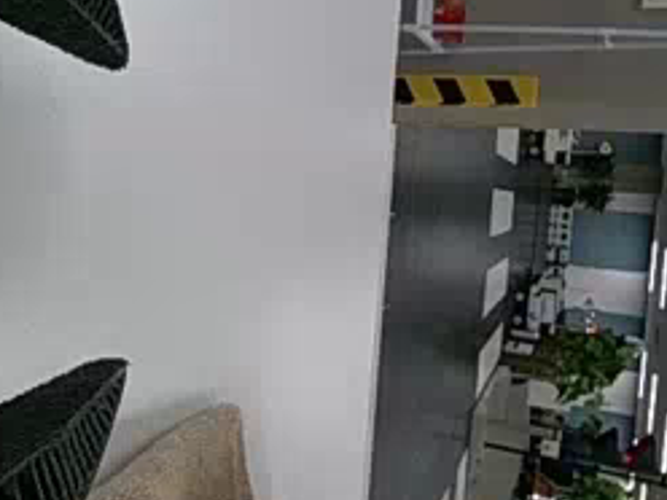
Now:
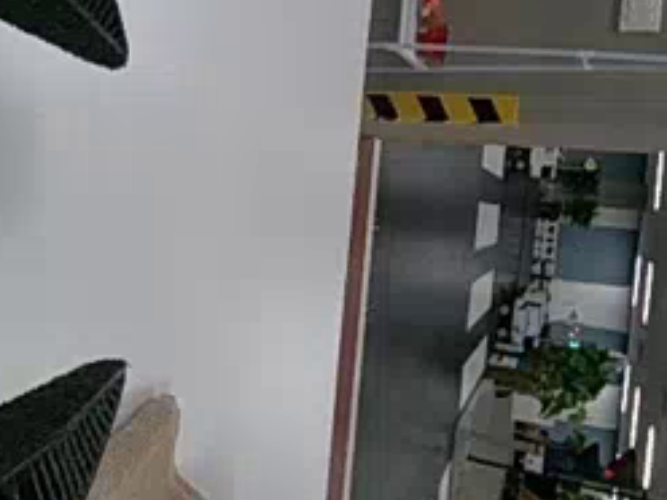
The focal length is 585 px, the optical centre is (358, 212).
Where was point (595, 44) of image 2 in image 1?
[617, 21]
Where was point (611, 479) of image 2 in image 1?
[629, 464]
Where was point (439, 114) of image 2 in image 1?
[456, 97]
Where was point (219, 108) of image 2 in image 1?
[259, 75]
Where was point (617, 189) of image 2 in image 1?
[632, 173]
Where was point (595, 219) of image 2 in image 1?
[610, 203]
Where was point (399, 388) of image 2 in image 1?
[417, 375]
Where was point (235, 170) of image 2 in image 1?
[275, 141]
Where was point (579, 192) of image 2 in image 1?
[593, 177]
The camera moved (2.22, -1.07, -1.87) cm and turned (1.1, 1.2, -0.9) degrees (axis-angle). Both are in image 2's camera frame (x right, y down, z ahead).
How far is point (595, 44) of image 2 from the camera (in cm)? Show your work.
Match in image 1: (617, 21)
Lens distortion: small
With the camera's turn undone = (617, 21) rotated by (-1.1, -1.2, 0.9) degrees = (604, 39)
Disparity in x = 604 - 595 = 9 px, too small to triangulate
Estimated depth ≈ 193.9 cm
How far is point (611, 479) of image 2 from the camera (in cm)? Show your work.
Match in image 1: (629, 464)
Lens distortion: small
With the camera's turn undone = (629, 464) rotated by (-1.1, -1.2, 0.9) degrees = (612, 479)
Disparity in x = 612 - 611 = 1 px, too small to triangulate
Estimated depth ≈ 598.5 cm
